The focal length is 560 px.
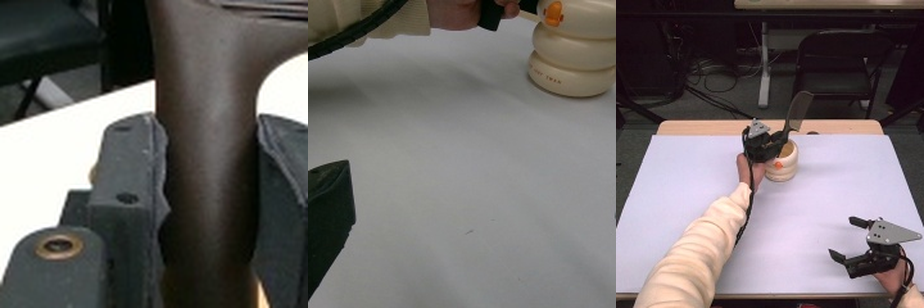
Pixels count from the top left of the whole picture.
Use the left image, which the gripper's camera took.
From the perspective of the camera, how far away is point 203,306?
0.321 ft

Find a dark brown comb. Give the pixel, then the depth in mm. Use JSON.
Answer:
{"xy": [208, 174], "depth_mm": 101}

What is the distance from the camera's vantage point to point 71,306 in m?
0.063

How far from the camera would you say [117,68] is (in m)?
1.103

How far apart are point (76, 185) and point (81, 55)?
666mm

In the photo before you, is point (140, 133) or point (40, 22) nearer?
point (140, 133)

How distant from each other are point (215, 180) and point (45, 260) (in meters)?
0.040

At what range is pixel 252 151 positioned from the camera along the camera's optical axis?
104mm

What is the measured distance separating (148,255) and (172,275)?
0.072ft

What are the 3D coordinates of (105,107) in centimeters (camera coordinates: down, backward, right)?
(-3.2, -38.8, -3.4)

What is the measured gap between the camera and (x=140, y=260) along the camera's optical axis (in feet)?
0.260

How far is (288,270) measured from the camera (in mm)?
86

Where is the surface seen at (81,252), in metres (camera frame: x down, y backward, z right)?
(0.013, -0.073, -0.009)

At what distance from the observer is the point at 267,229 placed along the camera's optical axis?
3.79 inches

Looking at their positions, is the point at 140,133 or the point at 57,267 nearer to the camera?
the point at 57,267

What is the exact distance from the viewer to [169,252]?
0.330 ft
